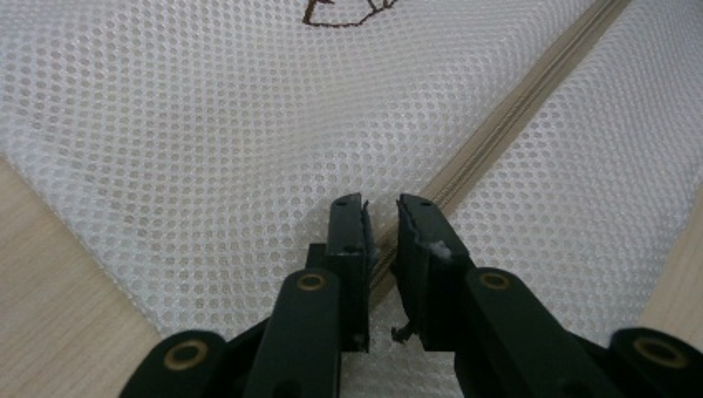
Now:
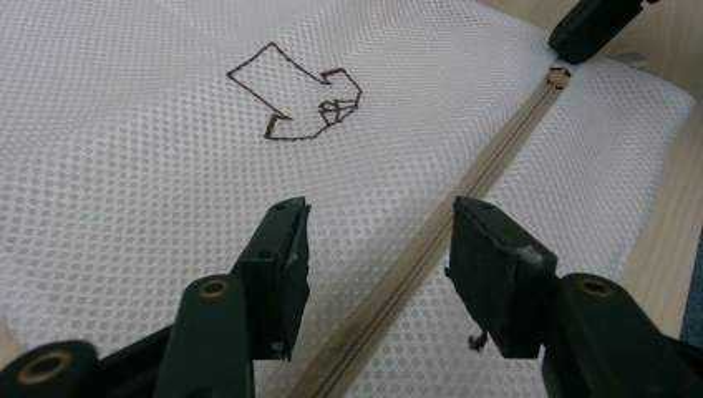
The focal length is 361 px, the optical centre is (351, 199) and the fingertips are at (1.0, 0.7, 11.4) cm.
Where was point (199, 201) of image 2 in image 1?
[235, 88]
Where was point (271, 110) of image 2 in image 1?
out of view
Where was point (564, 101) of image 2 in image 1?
out of view
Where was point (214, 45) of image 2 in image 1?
out of view
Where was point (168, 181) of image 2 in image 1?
[199, 65]
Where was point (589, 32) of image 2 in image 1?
out of view
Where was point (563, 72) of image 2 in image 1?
out of view
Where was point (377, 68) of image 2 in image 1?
out of view
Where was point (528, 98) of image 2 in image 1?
out of view
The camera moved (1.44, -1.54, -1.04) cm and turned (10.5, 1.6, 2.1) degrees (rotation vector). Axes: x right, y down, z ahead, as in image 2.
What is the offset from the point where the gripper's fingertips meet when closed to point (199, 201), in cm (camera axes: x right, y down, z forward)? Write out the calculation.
Same point in image 1: (235, 88)
Lens distortion: small
Without the rotation = (235, 88) rotated by (-10.5, -1.6, -2.1) degrees = (226, 161)
Disparity in y = 161 - 201 = -40 px
Pixels from centre = 161 - 199 = -38 px
Depth = (focal length · move down - pixels from centre · move ahead) / disparity = (361 · (-1.54) - (-38) · (-1.04)) / (-40) = (-555.94 - 39.52) / (-40) = -595.46 / (-40) = 14.9 cm
Right of the camera = (x - centre x) · depth / focal length = (199 - 351) · 14.9 / 361 = -6.3 cm
Down from the camera = (y - centre y) · depth / focal length = (201 - 199) · 14.9 / 361 = 0.1 cm
From the fingertips = (right, down, depth) - fingertips = (-6.3, 0.1, 14.9) - (1.0, 0.7, 11.4) = (-7.3, -0.6, 3.5) cm
Between the fingers? no
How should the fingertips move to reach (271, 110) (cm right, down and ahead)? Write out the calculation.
Same point in image 1: out of view, so can't triangulate
Depth by eye ≈ 17.7 cm
Right of the camera = (x - centre x) · depth / focal length = (271 - 351) · 17.7 / 361 = -3.9 cm
Down from the camera = (y - centre y) · depth / focal length = (110 - 199) · 17.7 / 361 = -4.4 cm
From the fingertips = (right, down, depth) - fingertips = (-3.9, -4.4, 17.7) - (1.0, 0.7, 11.4) = (-4.9, -5.1, 6.3) cm
Between the fingers? no
